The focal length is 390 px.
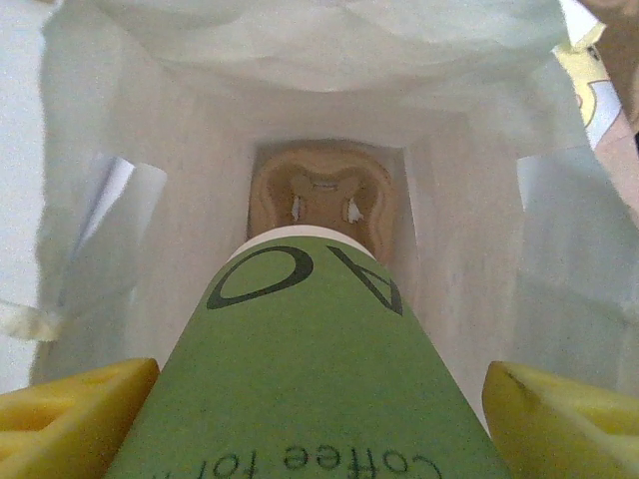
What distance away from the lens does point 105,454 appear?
0.07m

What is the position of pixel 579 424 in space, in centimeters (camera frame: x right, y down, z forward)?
(4.3, 3.0, 6.4)

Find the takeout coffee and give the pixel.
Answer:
(305, 369)

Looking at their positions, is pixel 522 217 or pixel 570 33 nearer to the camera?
pixel 570 33

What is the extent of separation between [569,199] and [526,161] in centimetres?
1.9

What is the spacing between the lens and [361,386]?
0.208 feet

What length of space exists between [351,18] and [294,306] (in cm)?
7.3

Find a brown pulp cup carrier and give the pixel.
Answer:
(321, 195)

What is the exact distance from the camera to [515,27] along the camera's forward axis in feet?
0.27

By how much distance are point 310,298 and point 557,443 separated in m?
0.05

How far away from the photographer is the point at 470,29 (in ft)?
0.29

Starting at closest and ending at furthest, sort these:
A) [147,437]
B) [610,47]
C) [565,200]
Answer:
[147,437]
[565,200]
[610,47]

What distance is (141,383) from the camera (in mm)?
84

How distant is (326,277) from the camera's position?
0.09 meters

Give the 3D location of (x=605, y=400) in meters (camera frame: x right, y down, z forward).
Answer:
(0.053, 0.030, 0.072)

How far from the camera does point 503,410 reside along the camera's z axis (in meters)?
0.09

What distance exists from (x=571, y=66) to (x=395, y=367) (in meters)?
0.07

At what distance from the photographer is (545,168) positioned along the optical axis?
100 millimetres
